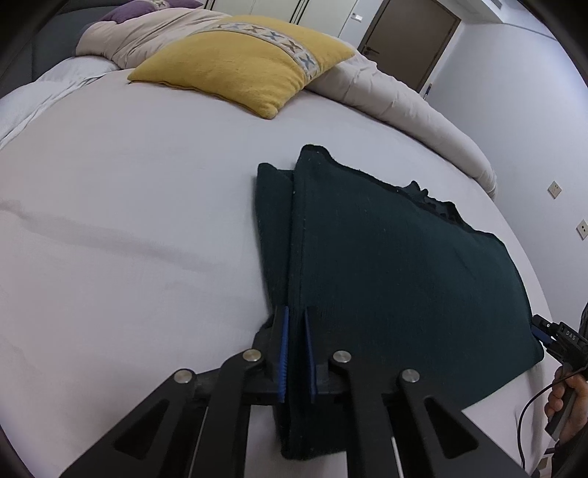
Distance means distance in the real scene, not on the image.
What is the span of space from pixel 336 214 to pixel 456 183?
53.3 centimetres

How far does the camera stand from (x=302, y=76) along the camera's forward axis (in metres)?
0.34

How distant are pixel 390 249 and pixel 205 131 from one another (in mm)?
242

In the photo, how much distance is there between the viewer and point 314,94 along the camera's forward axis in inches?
20.27

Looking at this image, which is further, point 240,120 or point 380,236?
point 240,120

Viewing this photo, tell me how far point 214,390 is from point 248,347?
5.2 centimetres

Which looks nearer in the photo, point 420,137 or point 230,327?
point 230,327

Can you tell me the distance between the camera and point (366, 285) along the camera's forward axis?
145 mm

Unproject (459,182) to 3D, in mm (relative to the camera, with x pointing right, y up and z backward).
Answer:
(486, 211, -505)

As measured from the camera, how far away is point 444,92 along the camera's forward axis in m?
1.58

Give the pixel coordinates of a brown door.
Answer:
(411, 37)

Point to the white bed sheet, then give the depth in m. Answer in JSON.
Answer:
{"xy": [128, 220], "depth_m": 0.128}

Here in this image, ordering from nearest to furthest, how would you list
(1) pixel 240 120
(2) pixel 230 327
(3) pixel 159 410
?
(3) pixel 159 410 < (2) pixel 230 327 < (1) pixel 240 120

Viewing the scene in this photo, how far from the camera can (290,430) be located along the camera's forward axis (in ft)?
0.27

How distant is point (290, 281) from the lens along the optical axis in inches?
5.16

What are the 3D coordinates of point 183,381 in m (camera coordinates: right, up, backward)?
(-0.037, -0.043, -0.060)

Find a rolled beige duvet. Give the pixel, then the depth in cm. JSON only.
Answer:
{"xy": [397, 96], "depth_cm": 49.9}

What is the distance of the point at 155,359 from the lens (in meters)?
0.09

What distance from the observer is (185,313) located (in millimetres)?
108

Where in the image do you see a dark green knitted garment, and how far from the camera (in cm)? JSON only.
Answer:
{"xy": [386, 265], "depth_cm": 16.1}

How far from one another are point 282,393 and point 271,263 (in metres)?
0.09

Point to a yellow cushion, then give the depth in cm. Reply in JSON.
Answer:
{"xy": [242, 70], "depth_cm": 28.2}
